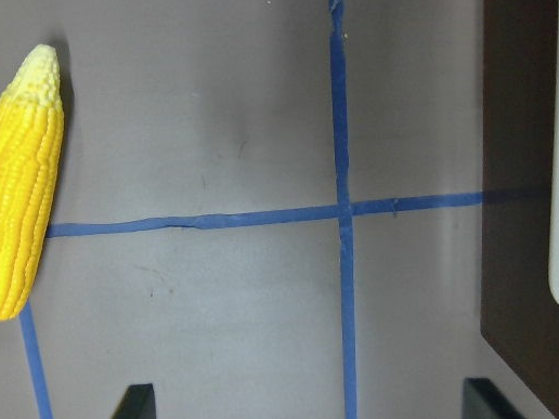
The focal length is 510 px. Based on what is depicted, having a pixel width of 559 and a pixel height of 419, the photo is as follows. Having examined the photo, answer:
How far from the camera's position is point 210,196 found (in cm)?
36.7

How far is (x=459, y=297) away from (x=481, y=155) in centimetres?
11.3

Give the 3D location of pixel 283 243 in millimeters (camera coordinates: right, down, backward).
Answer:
(3, 25, -380)

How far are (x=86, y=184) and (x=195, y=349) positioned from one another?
0.154 m

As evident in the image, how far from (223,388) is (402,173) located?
0.224m

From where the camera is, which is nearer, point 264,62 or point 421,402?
point 264,62

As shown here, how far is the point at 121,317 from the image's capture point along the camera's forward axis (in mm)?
392

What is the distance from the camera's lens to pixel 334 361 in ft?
1.357

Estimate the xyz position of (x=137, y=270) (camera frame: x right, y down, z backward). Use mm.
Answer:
(-107, 46, -381)

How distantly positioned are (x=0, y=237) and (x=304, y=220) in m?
0.206

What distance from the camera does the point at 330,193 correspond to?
0.371 m

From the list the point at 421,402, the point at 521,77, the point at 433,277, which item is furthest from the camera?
the point at 421,402

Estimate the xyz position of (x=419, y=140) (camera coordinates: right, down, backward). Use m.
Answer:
(0.100, -0.049, -0.362)

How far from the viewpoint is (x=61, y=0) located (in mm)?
321

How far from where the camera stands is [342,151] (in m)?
0.362

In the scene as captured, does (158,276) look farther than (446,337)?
No

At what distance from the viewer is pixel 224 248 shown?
14.92 inches

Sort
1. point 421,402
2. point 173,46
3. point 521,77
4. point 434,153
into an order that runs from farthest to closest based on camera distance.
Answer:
point 421,402, point 434,153, point 173,46, point 521,77

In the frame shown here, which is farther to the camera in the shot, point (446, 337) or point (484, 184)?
point (446, 337)

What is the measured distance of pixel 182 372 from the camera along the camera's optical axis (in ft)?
1.344

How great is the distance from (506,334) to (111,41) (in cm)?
33.8

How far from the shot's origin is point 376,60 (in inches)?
13.54

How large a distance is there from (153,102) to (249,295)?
160 mm
